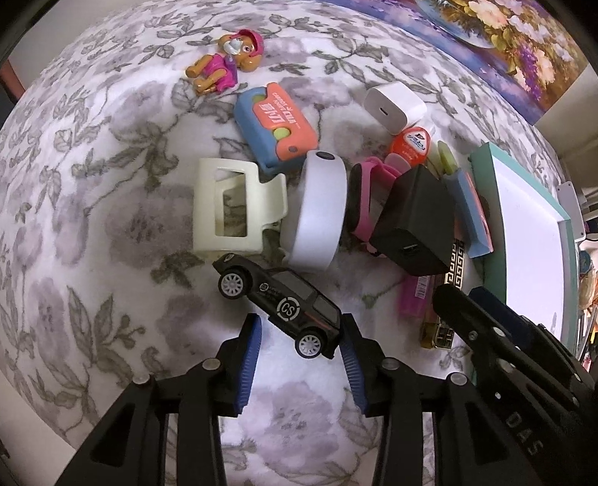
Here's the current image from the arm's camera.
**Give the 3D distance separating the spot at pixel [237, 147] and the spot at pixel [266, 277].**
4 inches

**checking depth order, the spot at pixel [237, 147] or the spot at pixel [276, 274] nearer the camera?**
the spot at pixel [276, 274]

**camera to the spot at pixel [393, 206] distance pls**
5 inches

